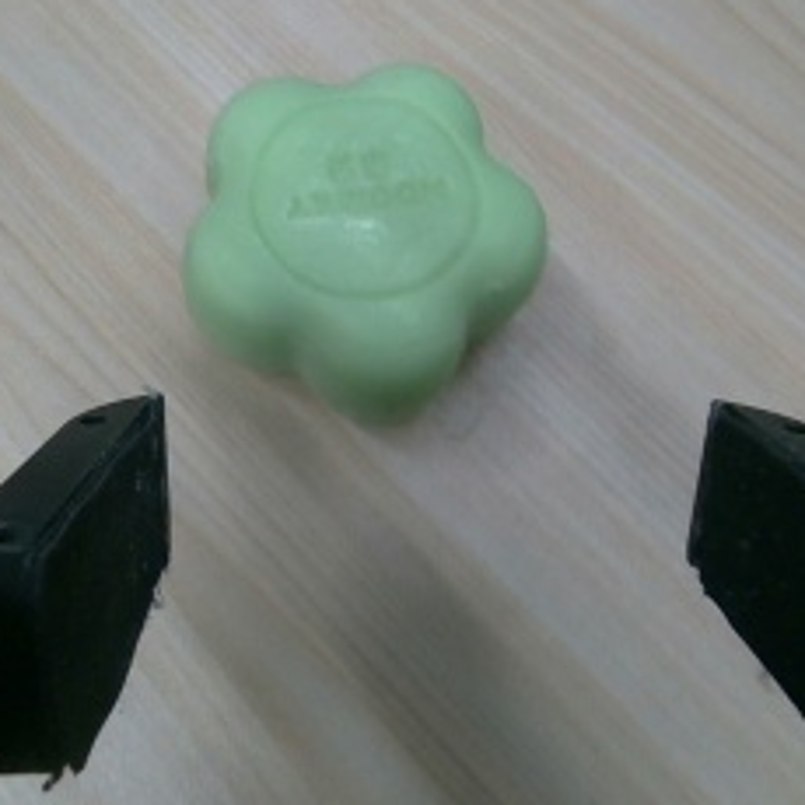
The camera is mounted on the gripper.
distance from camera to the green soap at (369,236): 0.128 m
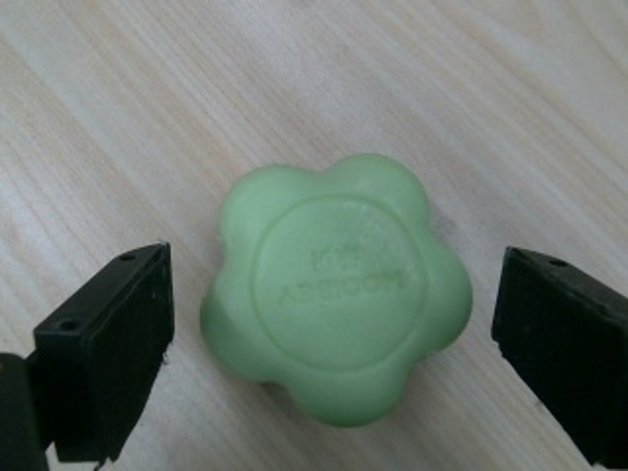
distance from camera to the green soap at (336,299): 0.095 m
